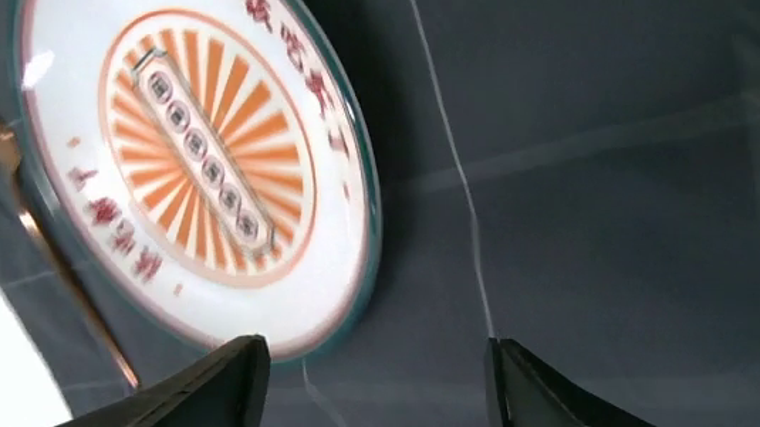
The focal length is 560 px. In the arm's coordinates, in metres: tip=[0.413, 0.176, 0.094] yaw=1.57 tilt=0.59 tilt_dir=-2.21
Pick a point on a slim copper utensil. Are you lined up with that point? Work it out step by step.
Slim copper utensil: at (0, 138)
Where the gripper would land: (475, 245)
Gap right in the picture: about -0.283 m
Gap up in the picture: about 0.004 m
Picture right, in the arm's axes = (cos(yaw), sin(yaw)) = (cos(1.57), sin(1.57)) = (0.001, 1.000)
Picture up, in the arm's axes = (-sin(yaw), cos(yaw)) = (-1.000, 0.001)
Move = gap right * picture right + gap up * picture up = -0.283 * (0.001, 1.000) + 0.004 * (-1.000, 0.001) = (-0.004, -0.283) m
Target = tip + move = (0.413, 0.176) + (-0.004, -0.283) = (0.409, -0.107) m
Length of the move = sqrt((-0.004)^2 + (-0.283)^2) = 0.283 m
Lined up (within 0.02 m)? 0.283 >= 0.02, so no
